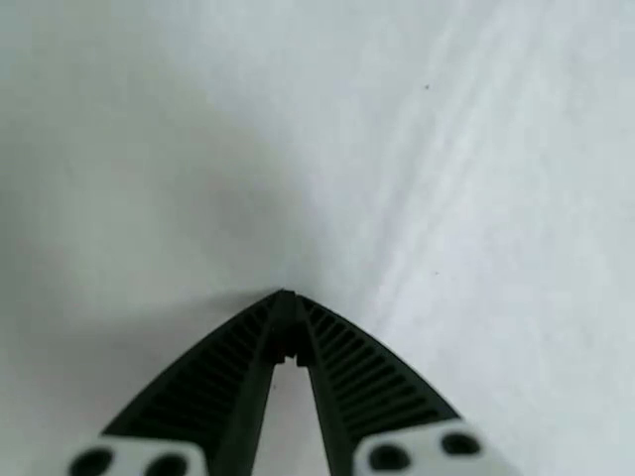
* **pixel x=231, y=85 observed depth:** 10.9cm
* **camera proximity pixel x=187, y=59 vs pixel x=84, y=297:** pixel x=187, y=59
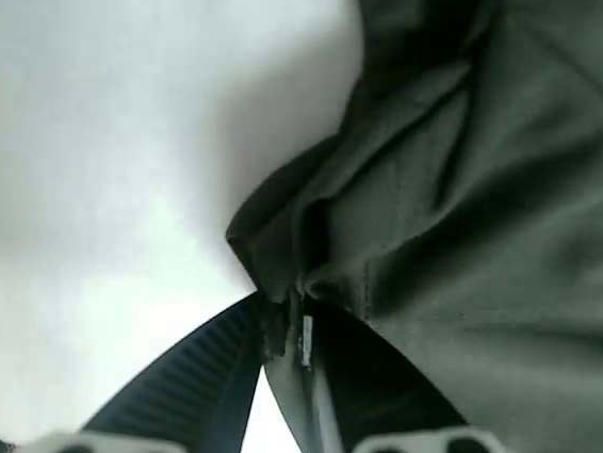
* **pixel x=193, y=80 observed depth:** 9.4cm
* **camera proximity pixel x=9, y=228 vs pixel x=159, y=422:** pixel x=159, y=422
